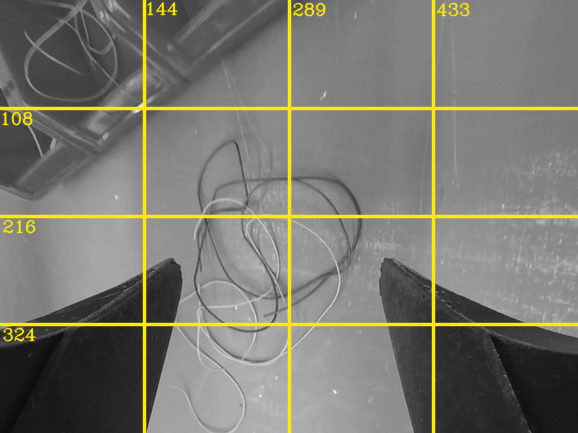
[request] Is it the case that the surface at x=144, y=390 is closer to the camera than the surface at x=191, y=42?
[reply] Yep.
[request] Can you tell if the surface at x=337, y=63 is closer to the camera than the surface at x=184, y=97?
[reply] Yep.
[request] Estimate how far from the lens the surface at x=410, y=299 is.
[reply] 11.4 centimetres.
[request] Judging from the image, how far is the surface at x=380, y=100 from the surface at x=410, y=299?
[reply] 16.5 centimetres.
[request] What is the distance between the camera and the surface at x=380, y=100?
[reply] 23.8 centimetres.
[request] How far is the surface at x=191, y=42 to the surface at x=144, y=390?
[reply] 22.0 centimetres.
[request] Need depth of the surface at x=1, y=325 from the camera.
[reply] 51.3 centimetres.
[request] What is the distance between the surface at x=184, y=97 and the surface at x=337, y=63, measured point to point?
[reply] 13.6 centimetres.
